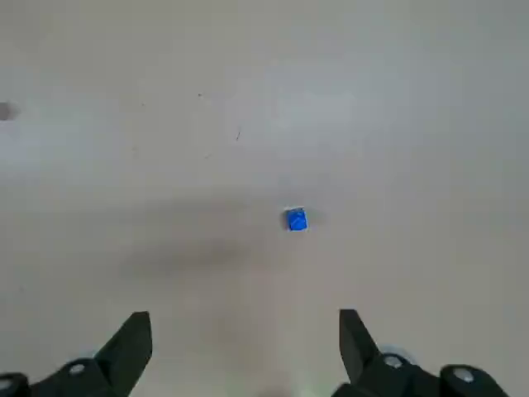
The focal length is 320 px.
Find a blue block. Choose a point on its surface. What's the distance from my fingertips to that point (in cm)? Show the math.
Where the fingertips would meet: at (248, 312), depth ~ 15.6 cm
Blue block: at (296, 217), depth ~ 57.9 cm
Ahead = object depth - fingertip depth = 57.9 - 15.6 = 42.3 cm
Right of the fingertips ~ 6.4 cm
Down from the fingertips ~ -2.4 cm
Total distance = sqrt(ahead**2 + right**2 + down**2) = sqrt(42.3**2 + 6.4**2 + (-2.4)**2) = 42.8 cm
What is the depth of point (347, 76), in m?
0.565
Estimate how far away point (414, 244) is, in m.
0.615
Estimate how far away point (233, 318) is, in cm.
63.9
